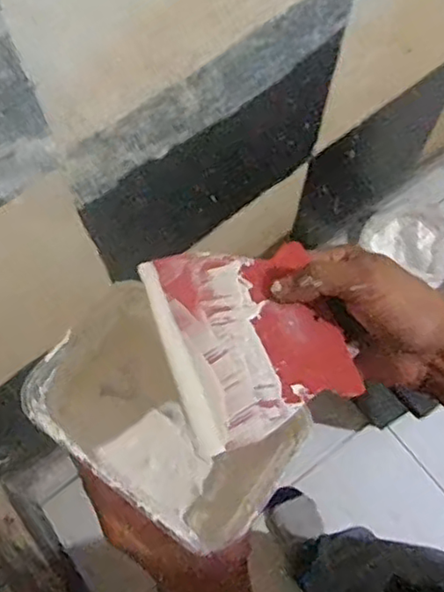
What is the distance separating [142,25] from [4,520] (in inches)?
36.16

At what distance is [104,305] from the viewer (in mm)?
456

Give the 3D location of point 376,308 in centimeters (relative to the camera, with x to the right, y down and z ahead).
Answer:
(9.1, 0.7, 38.4)

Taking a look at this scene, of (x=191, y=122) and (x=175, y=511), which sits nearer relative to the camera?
(x=175, y=511)

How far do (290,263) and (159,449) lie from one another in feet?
0.509

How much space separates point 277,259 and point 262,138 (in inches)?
20.67

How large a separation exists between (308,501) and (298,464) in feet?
0.255

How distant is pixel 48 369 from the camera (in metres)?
0.424

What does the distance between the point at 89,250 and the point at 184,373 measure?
0.464 meters

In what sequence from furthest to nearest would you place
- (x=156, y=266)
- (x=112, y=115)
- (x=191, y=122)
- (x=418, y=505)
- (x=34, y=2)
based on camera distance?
(x=418, y=505) > (x=191, y=122) > (x=112, y=115) > (x=34, y=2) > (x=156, y=266)

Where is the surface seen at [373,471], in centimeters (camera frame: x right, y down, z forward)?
(30.9, 36.0, 132.7)

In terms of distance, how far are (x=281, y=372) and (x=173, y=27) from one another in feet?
1.232

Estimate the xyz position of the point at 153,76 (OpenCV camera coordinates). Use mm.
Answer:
(-68, -216, 631)

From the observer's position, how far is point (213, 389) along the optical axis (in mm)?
369

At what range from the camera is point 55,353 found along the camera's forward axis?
0.425 meters

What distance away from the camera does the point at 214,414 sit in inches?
14.31

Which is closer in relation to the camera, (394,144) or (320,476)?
(320,476)

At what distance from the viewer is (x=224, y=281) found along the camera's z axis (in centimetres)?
39.9

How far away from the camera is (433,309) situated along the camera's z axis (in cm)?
38.9

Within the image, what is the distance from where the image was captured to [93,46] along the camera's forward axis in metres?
0.542

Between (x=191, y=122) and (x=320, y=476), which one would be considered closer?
(x=191, y=122)

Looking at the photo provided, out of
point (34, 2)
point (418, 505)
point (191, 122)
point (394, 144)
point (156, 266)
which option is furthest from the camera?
point (394, 144)

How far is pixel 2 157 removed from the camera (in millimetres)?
565
